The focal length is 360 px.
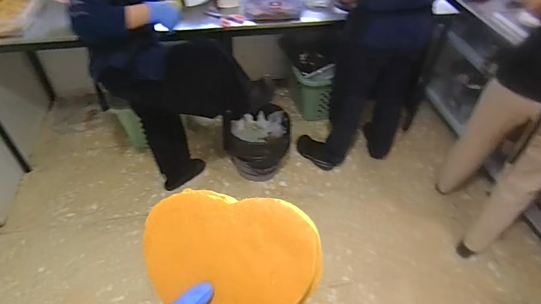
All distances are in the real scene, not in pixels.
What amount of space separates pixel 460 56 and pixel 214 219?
189.5cm

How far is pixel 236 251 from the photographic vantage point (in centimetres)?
32.4

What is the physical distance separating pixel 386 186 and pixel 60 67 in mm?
2037

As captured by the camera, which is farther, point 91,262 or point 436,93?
point 436,93

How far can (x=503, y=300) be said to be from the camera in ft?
4.84

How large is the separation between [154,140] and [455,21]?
62.52 inches

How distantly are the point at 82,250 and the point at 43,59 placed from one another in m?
1.24

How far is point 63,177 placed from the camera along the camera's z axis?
6.199 feet

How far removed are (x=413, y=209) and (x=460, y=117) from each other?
643 millimetres

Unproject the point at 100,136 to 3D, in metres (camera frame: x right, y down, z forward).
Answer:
(-0.956, -0.087, 2.053)

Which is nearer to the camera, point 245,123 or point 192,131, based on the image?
point 245,123

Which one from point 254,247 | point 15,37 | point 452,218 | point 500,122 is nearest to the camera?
point 254,247

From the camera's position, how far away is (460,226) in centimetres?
171.4

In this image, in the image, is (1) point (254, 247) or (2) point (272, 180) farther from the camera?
(2) point (272, 180)

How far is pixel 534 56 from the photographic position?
1.18 metres

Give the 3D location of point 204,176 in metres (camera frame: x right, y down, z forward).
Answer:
(-0.341, 0.126, 1.896)

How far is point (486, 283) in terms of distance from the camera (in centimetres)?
152.9

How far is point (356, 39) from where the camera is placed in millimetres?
1478

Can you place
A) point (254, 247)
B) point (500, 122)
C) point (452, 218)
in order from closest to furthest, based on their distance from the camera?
point (254, 247)
point (500, 122)
point (452, 218)

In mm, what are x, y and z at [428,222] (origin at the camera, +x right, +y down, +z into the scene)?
(748, 333, 1730)

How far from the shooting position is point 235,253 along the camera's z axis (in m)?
0.32

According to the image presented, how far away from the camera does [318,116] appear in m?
2.11

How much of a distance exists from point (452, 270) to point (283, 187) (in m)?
0.85
